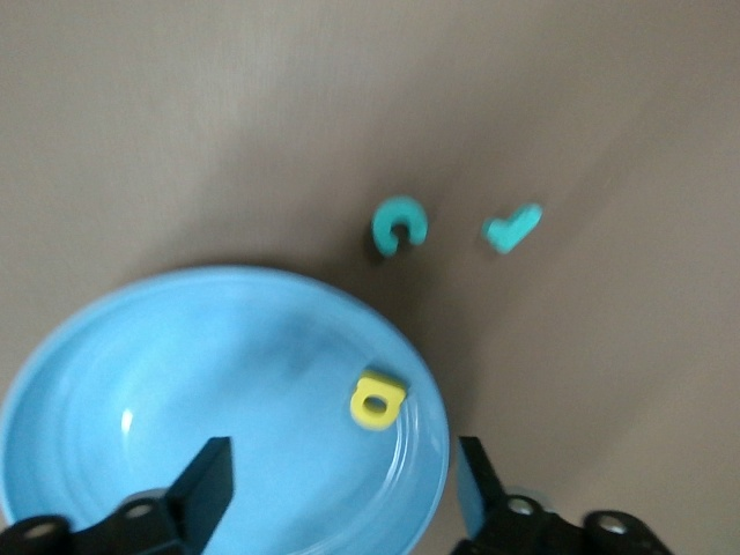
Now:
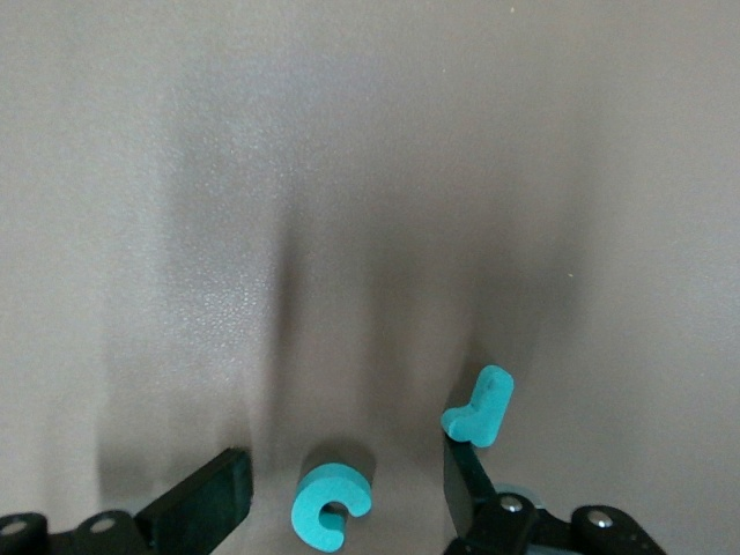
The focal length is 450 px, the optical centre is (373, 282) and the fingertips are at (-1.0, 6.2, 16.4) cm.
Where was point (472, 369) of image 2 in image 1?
[518, 200]
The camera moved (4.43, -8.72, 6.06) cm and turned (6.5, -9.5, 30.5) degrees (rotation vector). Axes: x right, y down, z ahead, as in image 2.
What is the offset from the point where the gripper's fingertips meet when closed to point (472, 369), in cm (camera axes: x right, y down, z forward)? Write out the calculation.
Same point in image 1: (518, 200)
Lens distortion: small
With the camera's turn undone = (518, 200) rotated by (-6.5, 9.5, -30.5) degrees = (545, 162)
Shift in y = 162 - 369 = -207 px
Pixels from centre = 162 - 282 = -120 px
Depth = (focal length * move down - pixels from centre * move ahead) / shift = (450 * (-8.72) - (-120) * 6.06) / (-207) = (-3924 - (-727.2)) / (-207) = -3196.8 / (-207) = 15.4 cm
Right of the camera = (x - centre x) * depth / focal length = (472 - 373) * 15.4 / 450 = 3.4 cm
Down from the camera = (y - centre y) * depth / focal length = (369 - 282) * 15.4 / 450 = 3.0 cm
Offset = (right, down, depth) - fingertips = (3.4, 3.0, 15.4) - (-1.0, 6.2, 16.4) = (4.4, -3.2, -1.0) cm
If I closed now, would that point be between the fingertips? no
